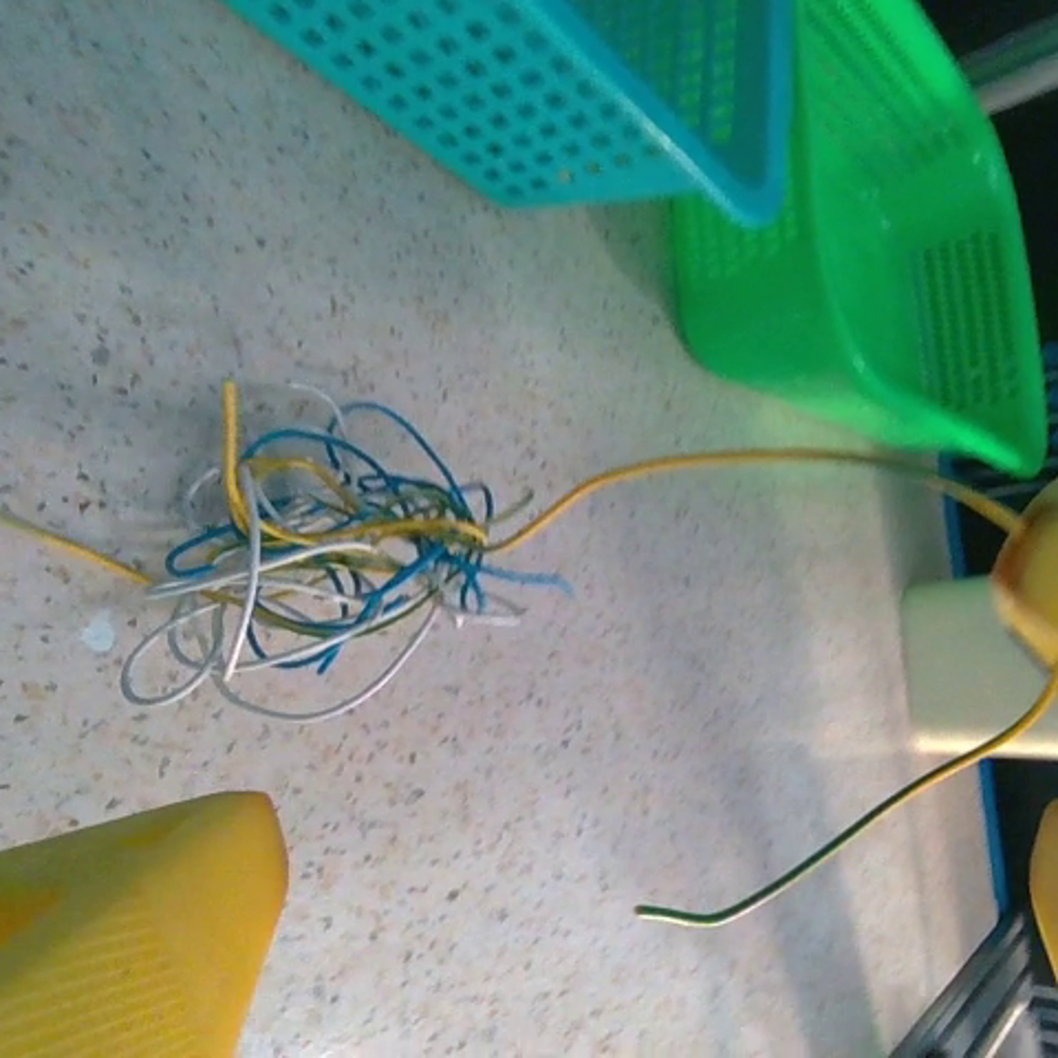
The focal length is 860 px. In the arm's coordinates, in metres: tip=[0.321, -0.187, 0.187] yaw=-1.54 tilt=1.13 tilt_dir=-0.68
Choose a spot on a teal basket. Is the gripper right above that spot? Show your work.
Teal basket: at (547, 100)
Going straight down, the gripper lands at: (44, 800)
Error right in the image ≈ 0.071 m
Error up in the image ≈ 0.206 m
Image right, in the arm's axes = (cos(yaw), sin(yaw)) = (cos(-1.54), sin(-1.54)) = (0.031, -1.000)
Image up, in the arm's axes = (-sin(yaw), cos(yaw)) = (1.000, 0.031)
Move = error right × image right + error up × image up = 0.071 × (0.031, -1.000) + 0.206 × (1.000, 0.031) = (0.208, -0.065) m
Target = tip + move = (0.321, -0.187) + (0.208, -0.065) = (0.529, -0.252) m
Distance to move = √(0.208² + (-0.065)²) = 0.218 m
Lined up (within 0.02 m)? 0.218 ≥ 0.02, so no
